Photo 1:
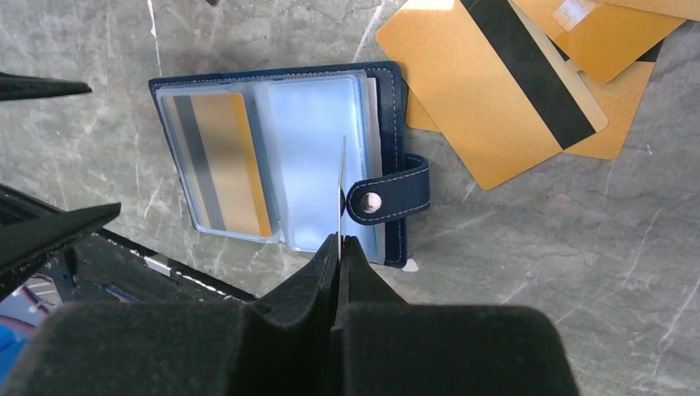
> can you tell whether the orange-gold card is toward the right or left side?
Right.
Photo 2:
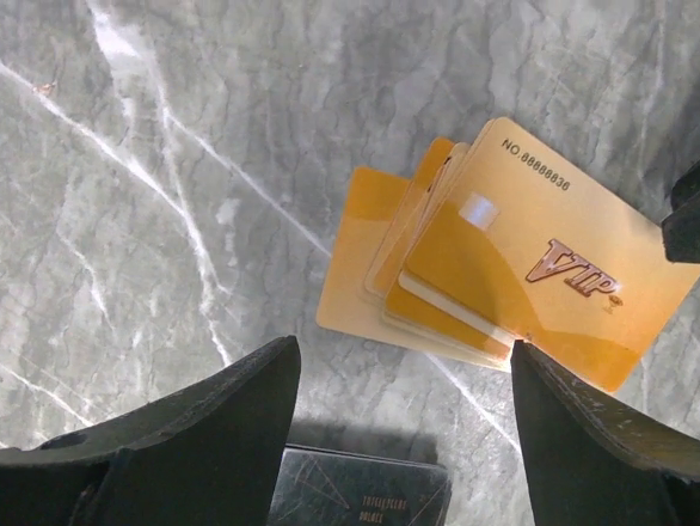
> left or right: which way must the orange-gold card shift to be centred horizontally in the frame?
Left.
